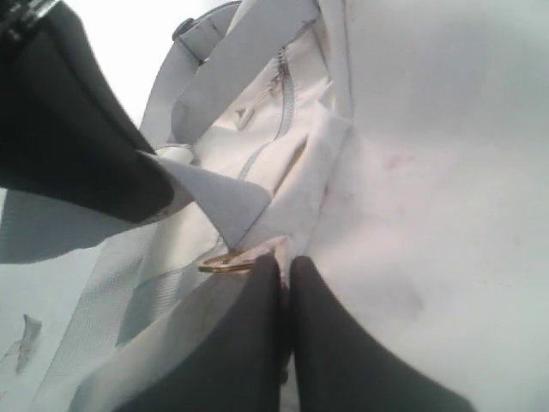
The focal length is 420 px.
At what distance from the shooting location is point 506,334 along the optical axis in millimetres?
186

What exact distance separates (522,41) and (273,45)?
0.558 ft

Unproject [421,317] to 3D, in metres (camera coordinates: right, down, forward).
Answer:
(0.070, 0.061, 0.201)

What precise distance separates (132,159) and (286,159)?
5.62 inches

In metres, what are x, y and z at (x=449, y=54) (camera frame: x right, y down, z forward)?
(0.111, -0.084, 0.271)

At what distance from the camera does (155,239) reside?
318 mm

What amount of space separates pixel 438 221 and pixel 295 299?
155 millimetres

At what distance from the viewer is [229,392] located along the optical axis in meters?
0.061

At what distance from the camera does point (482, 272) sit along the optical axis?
205 mm

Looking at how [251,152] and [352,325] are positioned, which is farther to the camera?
[251,152]

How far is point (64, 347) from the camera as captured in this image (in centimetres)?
29.8

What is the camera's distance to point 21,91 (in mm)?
124

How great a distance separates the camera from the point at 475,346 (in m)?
0.187

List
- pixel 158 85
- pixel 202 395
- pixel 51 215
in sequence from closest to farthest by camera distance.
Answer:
pixel 202 395 < pixel 51 215 < pixel 158 85

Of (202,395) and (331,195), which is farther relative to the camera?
(331,195)

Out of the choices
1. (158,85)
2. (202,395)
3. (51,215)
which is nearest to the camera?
(202,395)

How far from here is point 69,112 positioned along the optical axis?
134 mm

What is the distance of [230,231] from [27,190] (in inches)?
3.05

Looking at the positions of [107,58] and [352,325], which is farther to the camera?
[107,58]

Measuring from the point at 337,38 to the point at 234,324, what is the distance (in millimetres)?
259

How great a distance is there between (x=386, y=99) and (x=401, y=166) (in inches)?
2.04

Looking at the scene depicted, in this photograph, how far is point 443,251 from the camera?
21.6 cm

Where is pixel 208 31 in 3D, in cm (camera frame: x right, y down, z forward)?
(-6.8, -16.0, 43.8)
